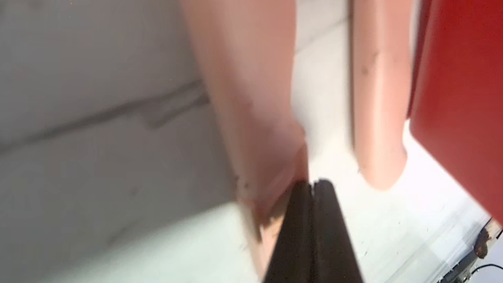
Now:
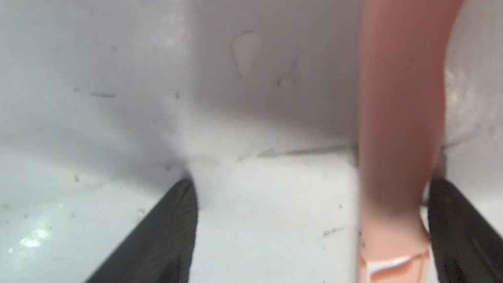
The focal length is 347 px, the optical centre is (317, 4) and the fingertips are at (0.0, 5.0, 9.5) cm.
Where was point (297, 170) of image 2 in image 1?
[59, 161]
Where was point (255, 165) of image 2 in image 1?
out of view
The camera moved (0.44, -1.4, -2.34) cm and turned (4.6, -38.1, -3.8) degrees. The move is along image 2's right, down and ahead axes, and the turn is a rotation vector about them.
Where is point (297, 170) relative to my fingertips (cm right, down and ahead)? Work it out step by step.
Match in image 1: (59, 161)
Lens distortion: small, but non-square pixels can throw off triangulation
Depth ≈ 9.3 cm
Right of the camera ≈ -0.5 cm
Down from the camera ≈ 4.1 cm
From the fingertips = (right, down, depth) - fingertips = (-0.5, 4.1, 9.3) - (0.0, 5.0, 9.5) = (-0.5, -0.9, -0.2) cm
Would closing now pinch that exact spot? yes
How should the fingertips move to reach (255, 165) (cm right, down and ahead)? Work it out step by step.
Match in image 1: out of view, so can't triangulate
Depth ≈ 9.2 cm
Right of the camera ≈ -1.6 cm
Down from the camera ≈ 4.0 cm
From the fingertips = (right, down, depth) - fingertips = (-1.6, 4.0, 9.2) - (0.0, 5.0, 9.5) = (-1.6, -1.0, -0.3) cm
Would closing now pinch that exact spot? maybe
